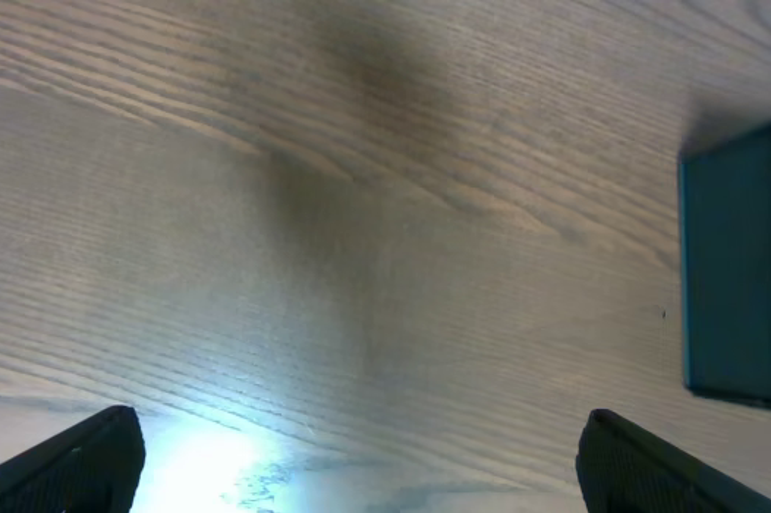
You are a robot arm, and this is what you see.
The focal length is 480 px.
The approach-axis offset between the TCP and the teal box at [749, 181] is 0.24 m.
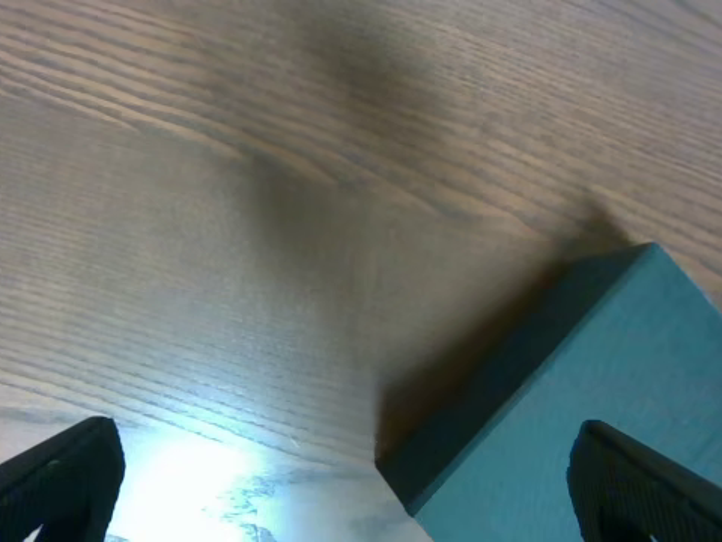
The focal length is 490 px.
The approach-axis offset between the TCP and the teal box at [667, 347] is 0.17 m.
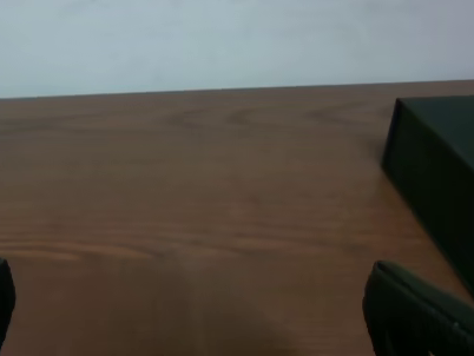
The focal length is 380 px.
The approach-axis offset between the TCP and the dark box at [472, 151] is 0.19 m.
